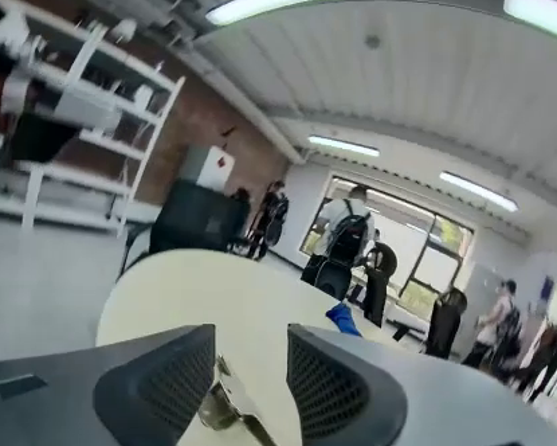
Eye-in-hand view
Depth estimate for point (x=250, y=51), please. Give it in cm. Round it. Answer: It's roughly 224 cm from the lens.
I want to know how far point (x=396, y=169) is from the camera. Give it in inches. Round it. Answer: Estimated at 154 in.
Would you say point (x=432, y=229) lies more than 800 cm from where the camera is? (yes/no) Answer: No.
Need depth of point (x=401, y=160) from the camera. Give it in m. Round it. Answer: Point (x=401, y=160) sits about 3.48 m away.
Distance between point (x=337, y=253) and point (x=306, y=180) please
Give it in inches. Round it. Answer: About 138 in, straight-line.
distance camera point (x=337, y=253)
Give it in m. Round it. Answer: Around 1.83 m.
